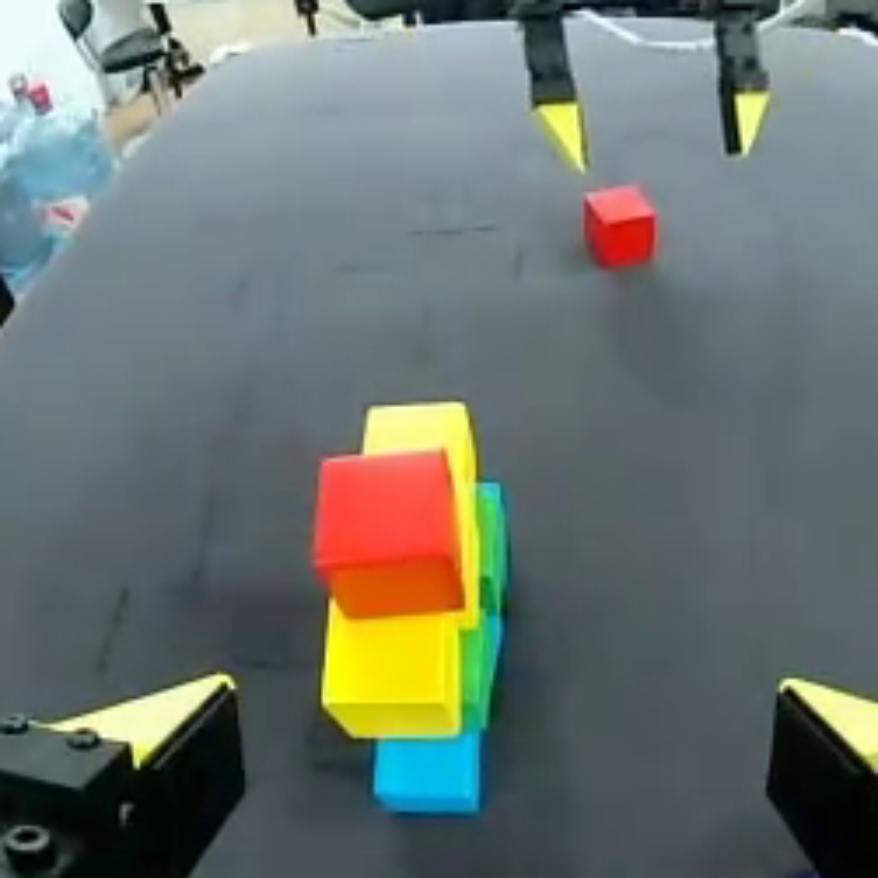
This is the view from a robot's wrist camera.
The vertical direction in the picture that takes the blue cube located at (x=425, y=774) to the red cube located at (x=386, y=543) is up.
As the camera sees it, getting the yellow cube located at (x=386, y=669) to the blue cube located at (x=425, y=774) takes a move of 0.4 centimetres right, 4.8 centimetres down and 3.8 centimetres forward.
